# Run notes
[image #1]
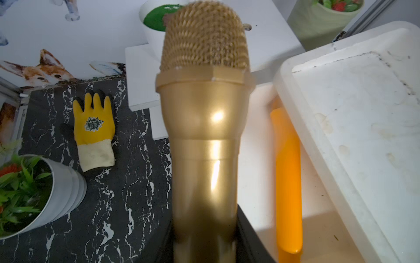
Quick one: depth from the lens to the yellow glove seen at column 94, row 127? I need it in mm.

Close to 402 mm.

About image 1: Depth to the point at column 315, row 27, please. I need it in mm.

Somewhere near 265 mm.

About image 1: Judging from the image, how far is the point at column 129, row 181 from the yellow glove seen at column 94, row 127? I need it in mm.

Approximately 169 mm.

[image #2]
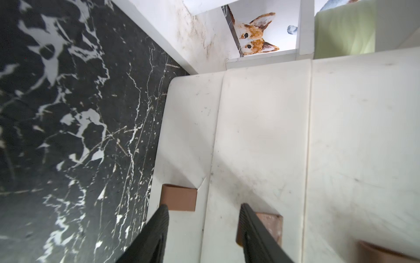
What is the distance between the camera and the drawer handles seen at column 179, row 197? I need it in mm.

141 mm from the camera.

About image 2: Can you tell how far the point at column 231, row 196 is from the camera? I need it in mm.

127 mm.

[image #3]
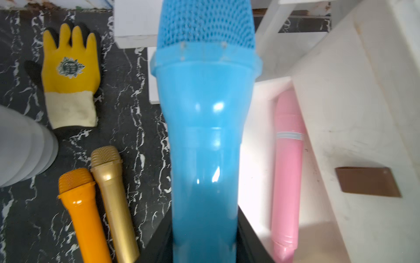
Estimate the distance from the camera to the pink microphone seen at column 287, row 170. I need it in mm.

It's 204 mm away.

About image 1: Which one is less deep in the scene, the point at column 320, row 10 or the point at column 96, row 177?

That's the point at column 320, row 10.

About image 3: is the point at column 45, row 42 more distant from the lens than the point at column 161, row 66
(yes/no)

Yes.

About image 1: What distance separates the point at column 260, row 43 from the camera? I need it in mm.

The point at column 260, row 43 sits about 242 mm away.

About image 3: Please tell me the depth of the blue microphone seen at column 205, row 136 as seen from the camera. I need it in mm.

About 62 mm from the camera.

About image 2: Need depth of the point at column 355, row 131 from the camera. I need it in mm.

Somewhere near 98 mm.

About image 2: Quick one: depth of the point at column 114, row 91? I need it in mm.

I'd say 131 mm.

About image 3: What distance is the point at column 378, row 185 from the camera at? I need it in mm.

The point at column 378, row 185 sits about 115 mm away.

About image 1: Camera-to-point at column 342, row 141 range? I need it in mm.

About 180 mm from the camera.

